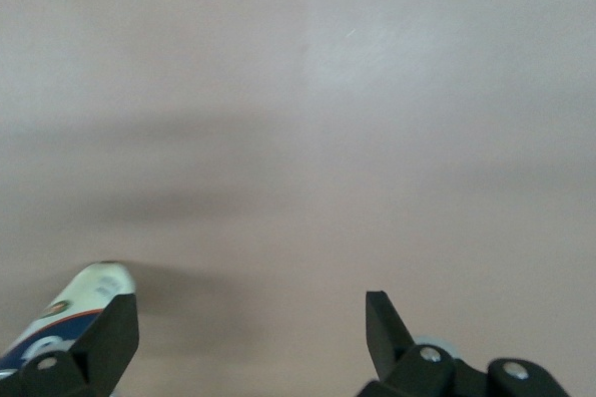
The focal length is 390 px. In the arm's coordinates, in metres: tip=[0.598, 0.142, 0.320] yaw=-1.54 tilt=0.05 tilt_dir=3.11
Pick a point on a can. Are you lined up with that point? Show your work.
Can: at (102, 281)
Where the gripper would land: (267, 163)
Gap right in the picture ≈ -0.190 m
Gap up in the picture ≈ -0.125 m
Picture right, in the arm's axes = (cos(yaw), sin(yaw)) = (cos(-1.54), sin(-1.54)) = (0.031, -1.000)
Picture up, in the arm's axes = (-sin(yaw), cos(yaw)) = (1.000, 0.031)
Move = gap right · picture right + gap up · picture up = -0.190 · (0.031, -1.000) + (-0.125) · (1.000, 0.031) = (-0.131, 0.186) m
New position = tip + move = (0.598, 0.142) + (-0.131, 0.186) = (0.467, 0.328) m
Length of the move = √((-0.131)² + 0.186²) = 0.228 m
Lined up (within 0.02 m)? 0.228 ≥ 0.02, so no
